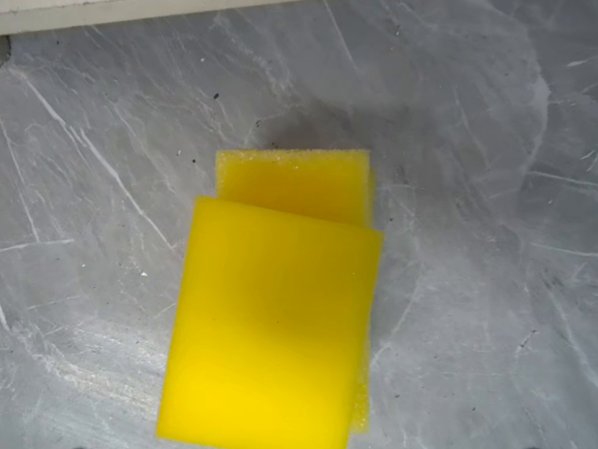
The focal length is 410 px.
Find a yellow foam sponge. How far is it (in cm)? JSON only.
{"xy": [280, 273], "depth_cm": 15.7}
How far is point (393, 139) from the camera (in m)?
0.245
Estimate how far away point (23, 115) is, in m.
0.247
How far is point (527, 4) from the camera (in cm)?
24.3
